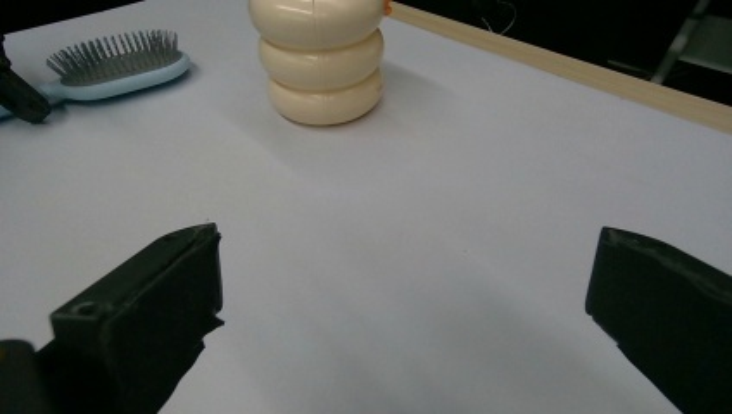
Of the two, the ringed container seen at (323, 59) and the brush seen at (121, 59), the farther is the brush.
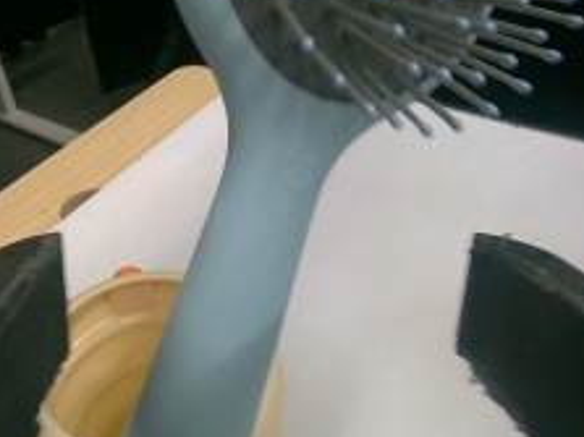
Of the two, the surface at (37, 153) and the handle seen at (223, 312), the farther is the surface at (37, 153).
